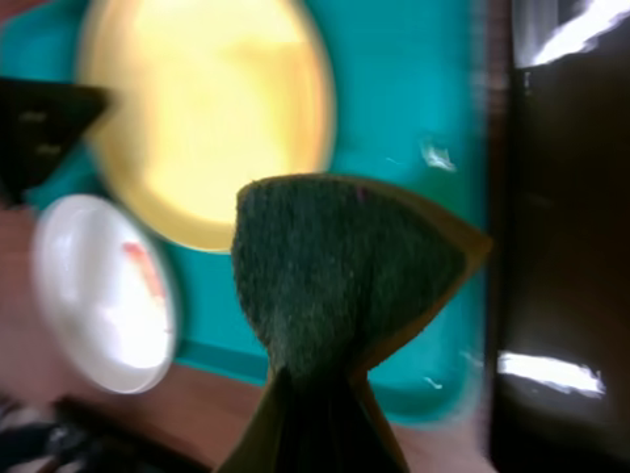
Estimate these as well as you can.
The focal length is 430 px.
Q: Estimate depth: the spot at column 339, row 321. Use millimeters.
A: 83 millimeters
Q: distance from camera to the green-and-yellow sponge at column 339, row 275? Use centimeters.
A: 8.6 centimeters
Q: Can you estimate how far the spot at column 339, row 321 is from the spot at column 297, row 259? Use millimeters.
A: 16 millimeters
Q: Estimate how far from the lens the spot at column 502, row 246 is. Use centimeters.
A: 22.8 centimeters
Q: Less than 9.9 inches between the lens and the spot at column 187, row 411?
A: no
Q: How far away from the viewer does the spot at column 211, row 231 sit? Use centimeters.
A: 31.4 centimeters
